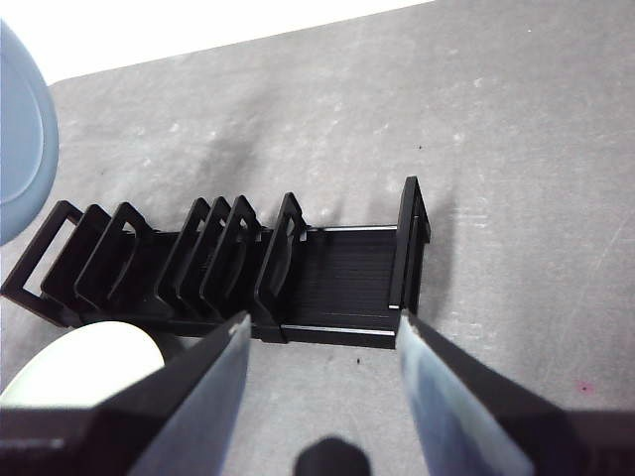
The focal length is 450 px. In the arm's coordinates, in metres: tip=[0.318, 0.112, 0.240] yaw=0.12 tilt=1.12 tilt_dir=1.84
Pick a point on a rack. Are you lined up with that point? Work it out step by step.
Rack: at (238, 268)
Spot straight below the gripper: below the picture
Error right in the picture ≈ -0.137 m
Error up in the picture ≈ 0.184 m
Picture right, in the arm's axes = (cos(yaw), sin(yaw)) = (cos(0.12), sin(0.12)) = (0.993, 0.120)
Picture up, in the arm's axes = (-sin(yaw), cos(yaw)) = (-0.120, 0.993)
Move = error right × picture right + error up × picture up = -0.137 × (0.993, 0.120) + 0.184 × (-0.120, 0.993) = (-0.158, 0.166) m
Goal = tip + move = (0.318, 0.112) + (-0.158, 0.166) = (0.160, 0.278) m
Length of the move = √((-0.158)² + 0.166²) = 0.229 m
Lined up (within 0.02 m)? 0.229 ≥ 0.02, so no
